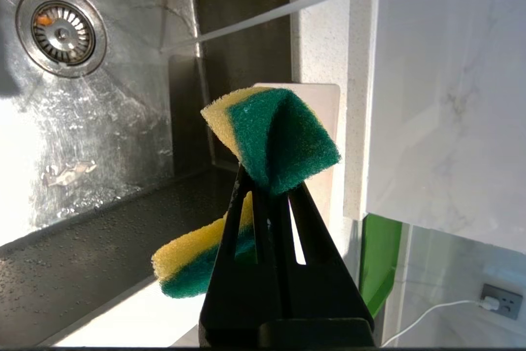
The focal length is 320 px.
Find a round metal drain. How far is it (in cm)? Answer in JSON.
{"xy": [62, 35], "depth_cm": 44.7}
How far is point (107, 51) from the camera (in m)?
0.49
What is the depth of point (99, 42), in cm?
48.3
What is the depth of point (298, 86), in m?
0.48
